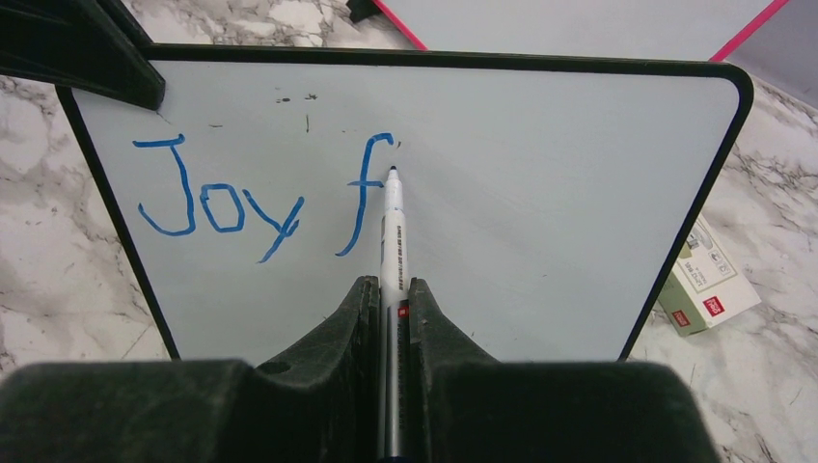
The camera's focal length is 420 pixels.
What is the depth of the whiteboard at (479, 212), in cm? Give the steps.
True span: about 30.0 cm
Endpoints: (107, 200), (694, 219)
Apparent span = sqrt((694 - 107)^2 + (219 - 200)^2) = 587 px
Depth = focal length * true span / apparent span = 420 * 30.0 / 587 = 21.5 cm
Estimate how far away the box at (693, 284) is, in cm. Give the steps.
True span: about 6.2 cm
Endpoints: (662, 306), (730, 259)
Apparent span = sqrt((730 - 662)^2 + (306 - 259)^2) = 83 px
Depth = focal length * true span / apparent span = 420 * 6.2 / 83 = 31.4 cm
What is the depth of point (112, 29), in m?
0.153
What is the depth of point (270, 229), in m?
0.213
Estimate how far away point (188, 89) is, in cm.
17.3
